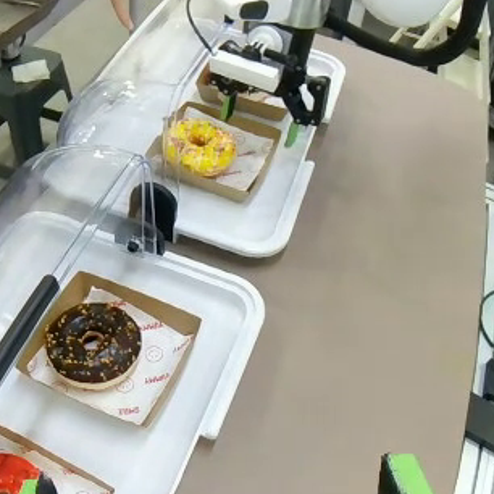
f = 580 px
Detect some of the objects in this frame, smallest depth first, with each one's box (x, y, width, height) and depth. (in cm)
chocolate donut: [45, 304, 97, 85]; 56.3 cm
brown cardboard tray: [16, 271, 186, 157]; 59.9 cm
yellow frosted donut: [166, 119, 70, 59]; 72.6 cm
brown cardboard tray: [147, 102, 136, 100]; 77.8 cm
brown cardboard tray: [197, 66, 90, 55]; 78.2 cm

